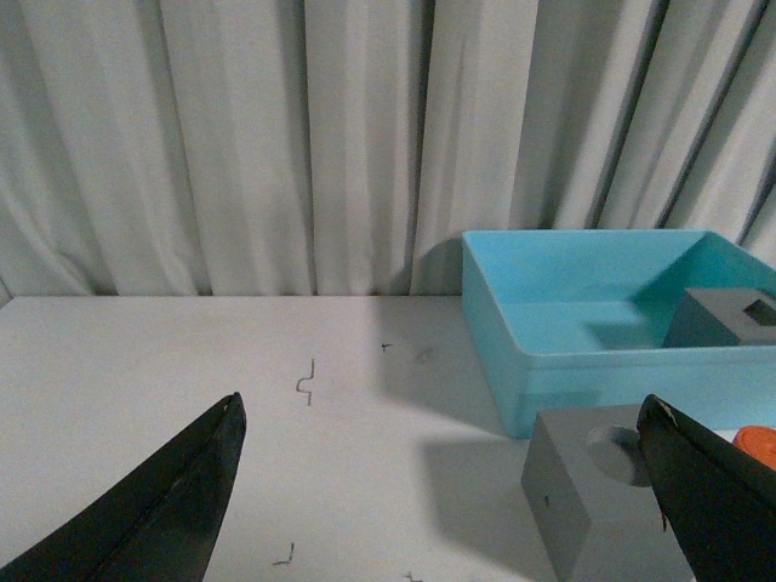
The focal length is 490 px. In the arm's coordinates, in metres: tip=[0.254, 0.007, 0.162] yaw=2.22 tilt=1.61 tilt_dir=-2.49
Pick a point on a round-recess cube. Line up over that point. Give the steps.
Round-recess cube: pixel (600, 497)
Spot straight below the gripper: below the picture
Error right in the picture ≈ 0.124 m
Error up in the picture ≈ 0.117 m
Picture right, in the arm's axes = (cos(yaw), sin(yaw)) = (cos(2.22), sin(2.22)) = (-0.605, 0.797)
Picture up, in the arm's axes = (-sin(yaw), cos(yaw)) = (-0.797, -0.605)
Move = error right × picture right + error up × picture up = 0.124 × (-0.605, 0.797) + 0.117 × (-0.797, -0.605) = (-0.168, 0.028) m
Target = tip + move = (0.254, 0.007) + (-0.168, 0.028) = (0.086, 0.035) m
Distance to move = √((-0.168)² + 0.028²) = 0.170 m
Lined up already (within 0.02 m)? 0.170 ≥ 0.02, so no
